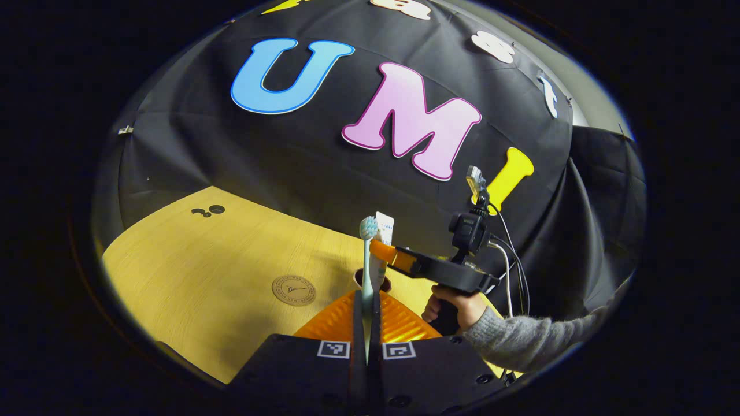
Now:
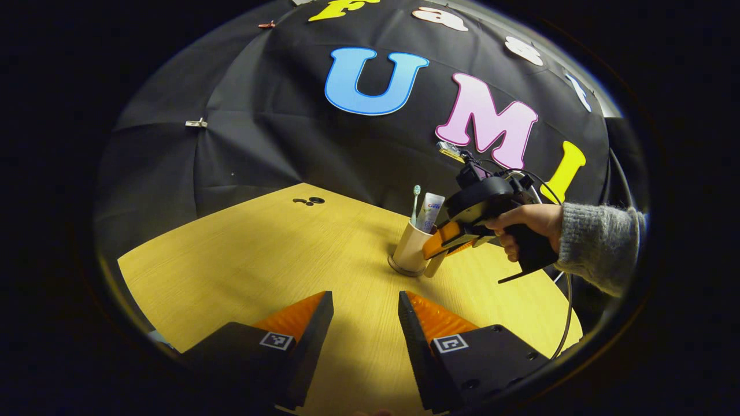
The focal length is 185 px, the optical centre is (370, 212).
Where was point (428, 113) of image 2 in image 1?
[338, 110]
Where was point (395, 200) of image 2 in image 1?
[301, 206]
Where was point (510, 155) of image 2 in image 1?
[435, 161]
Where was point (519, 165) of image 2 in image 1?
[448, 174]
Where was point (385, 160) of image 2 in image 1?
[286, 164]
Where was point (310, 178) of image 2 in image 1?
[218, 181]
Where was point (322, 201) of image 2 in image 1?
[223, 210]
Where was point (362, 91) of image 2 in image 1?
[266, 86]
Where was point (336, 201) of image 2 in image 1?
[237, 210]
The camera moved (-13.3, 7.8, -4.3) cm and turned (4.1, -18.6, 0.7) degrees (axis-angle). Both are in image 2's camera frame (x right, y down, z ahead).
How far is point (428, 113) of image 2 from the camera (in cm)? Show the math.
Same point in image 1: (338, 110)
Lens distortion: too large to triangulate
Depth ≈ 48.3 cm
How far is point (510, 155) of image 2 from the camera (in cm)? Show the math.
Same point in image 1: (435, 161)
Lens distortion: too large to triangulate
Depth ≈ 47.4 cm
